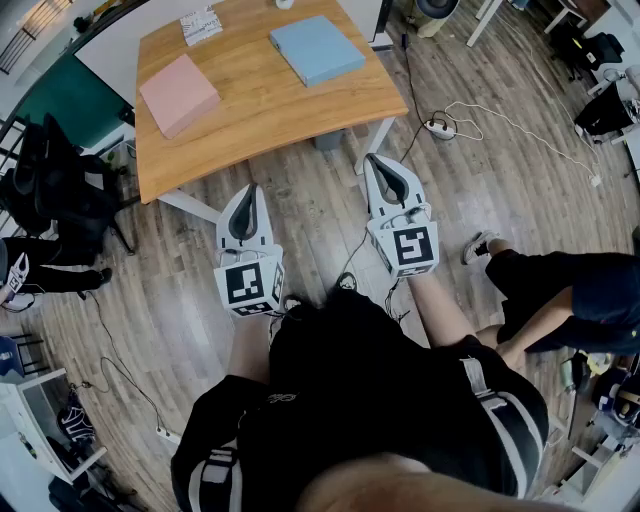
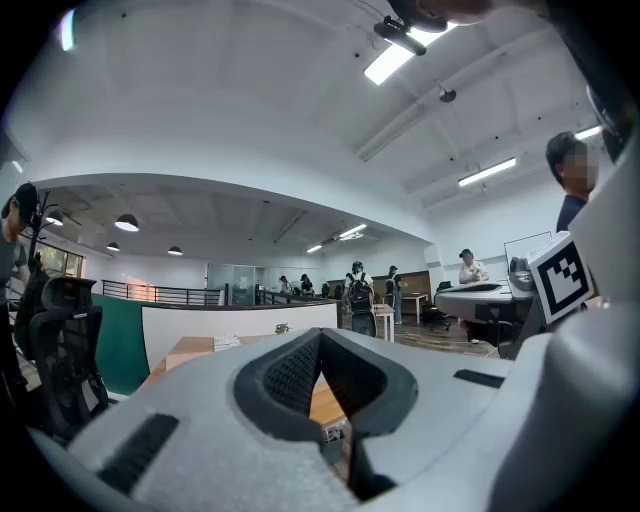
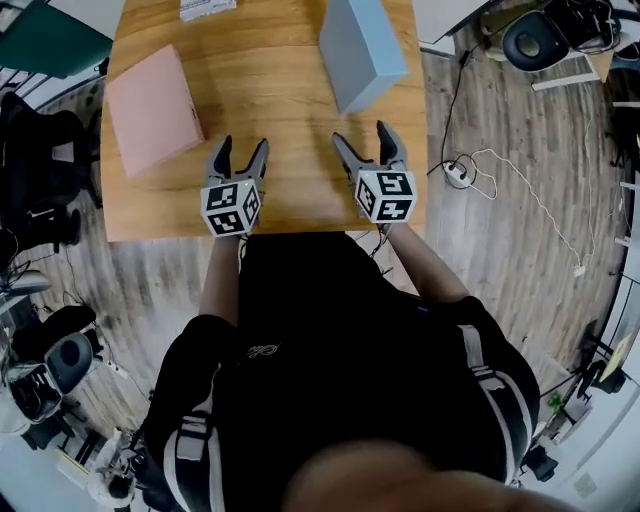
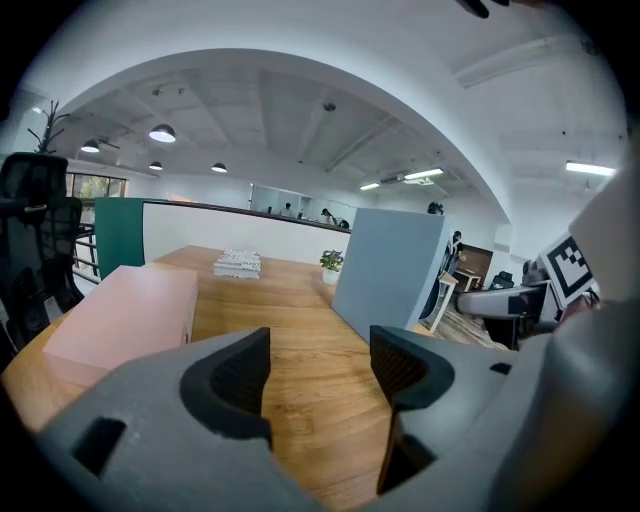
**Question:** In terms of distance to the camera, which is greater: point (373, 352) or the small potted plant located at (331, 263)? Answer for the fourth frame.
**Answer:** The small potted plant located at (331, 263)

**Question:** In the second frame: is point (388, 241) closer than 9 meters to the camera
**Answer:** Yep

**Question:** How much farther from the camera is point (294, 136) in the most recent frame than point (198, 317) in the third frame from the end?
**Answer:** 2.92 meters

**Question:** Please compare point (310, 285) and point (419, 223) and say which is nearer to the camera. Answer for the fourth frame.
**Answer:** Point (419, 223)

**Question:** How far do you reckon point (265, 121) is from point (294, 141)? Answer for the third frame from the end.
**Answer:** About 0.51 meters

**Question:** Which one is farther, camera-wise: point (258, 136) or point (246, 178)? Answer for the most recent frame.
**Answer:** Point (246, 178)

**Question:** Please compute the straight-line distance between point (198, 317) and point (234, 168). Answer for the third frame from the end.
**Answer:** About 1.44 meters

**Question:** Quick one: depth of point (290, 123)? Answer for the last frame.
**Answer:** About 3.24 meters

